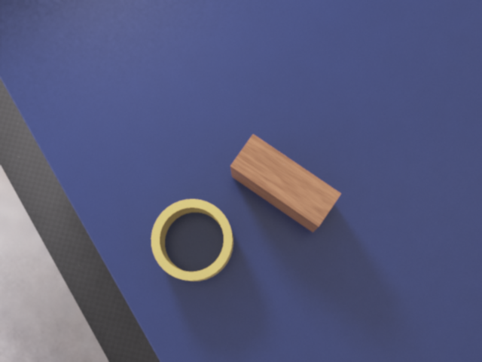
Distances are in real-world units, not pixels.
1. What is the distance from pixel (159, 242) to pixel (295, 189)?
About 172 mm
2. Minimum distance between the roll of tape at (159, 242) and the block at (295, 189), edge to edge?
About 47 mm
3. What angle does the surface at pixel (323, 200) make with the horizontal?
About 0°
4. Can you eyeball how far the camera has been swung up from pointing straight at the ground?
About 9°
